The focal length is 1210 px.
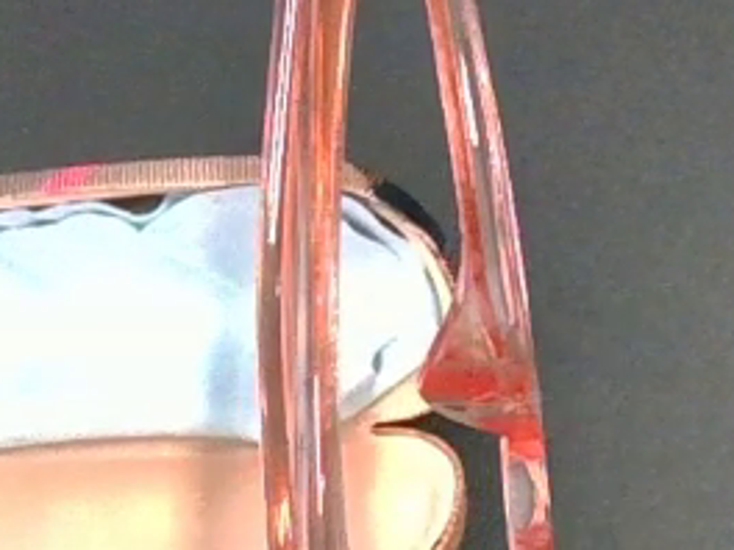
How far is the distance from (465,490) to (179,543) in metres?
0.056

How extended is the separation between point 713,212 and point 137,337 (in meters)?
0.122

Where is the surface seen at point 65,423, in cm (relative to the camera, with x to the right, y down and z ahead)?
(-6.4, 3.2, 27.0)

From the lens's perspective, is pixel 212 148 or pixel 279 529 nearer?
pixel 279 529

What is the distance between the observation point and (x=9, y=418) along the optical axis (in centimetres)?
27.6

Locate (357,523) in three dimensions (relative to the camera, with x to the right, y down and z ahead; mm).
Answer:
(-2, 45, 223)

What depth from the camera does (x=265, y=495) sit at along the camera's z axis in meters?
0.238

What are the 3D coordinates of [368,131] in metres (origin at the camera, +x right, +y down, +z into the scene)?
(0.000, -0.032, 0.277)

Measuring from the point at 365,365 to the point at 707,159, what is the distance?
81mm

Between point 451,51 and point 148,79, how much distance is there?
79mm

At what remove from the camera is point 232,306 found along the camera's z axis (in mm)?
249

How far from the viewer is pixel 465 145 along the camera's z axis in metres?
0.261

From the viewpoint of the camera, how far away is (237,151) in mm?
291

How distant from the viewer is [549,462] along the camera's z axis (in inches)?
9.56

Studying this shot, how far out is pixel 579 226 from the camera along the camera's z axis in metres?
0.252

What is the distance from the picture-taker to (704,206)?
0.242m

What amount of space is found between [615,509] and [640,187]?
6.6cm

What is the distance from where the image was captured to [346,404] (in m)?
0.242
